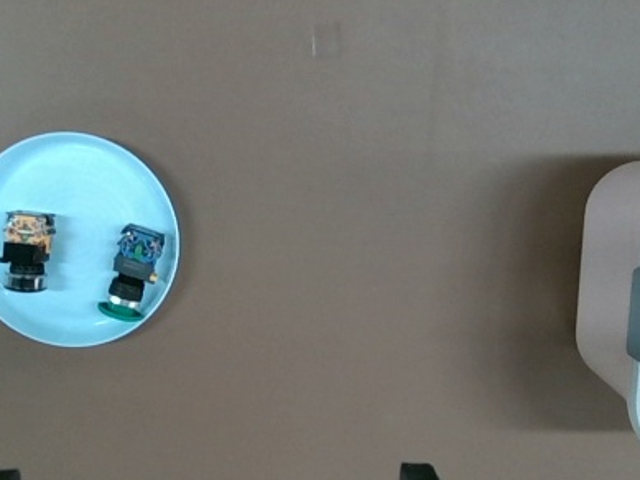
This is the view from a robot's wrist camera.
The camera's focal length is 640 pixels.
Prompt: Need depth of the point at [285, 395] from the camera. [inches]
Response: 22.9 in

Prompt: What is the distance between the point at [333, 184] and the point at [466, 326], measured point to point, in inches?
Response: 7.0 in

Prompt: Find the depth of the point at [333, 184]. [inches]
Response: 21.9 in

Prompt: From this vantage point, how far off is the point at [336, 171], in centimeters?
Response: 55.6 cm

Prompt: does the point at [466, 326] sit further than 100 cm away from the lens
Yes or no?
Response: no

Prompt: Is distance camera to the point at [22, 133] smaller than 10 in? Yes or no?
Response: no

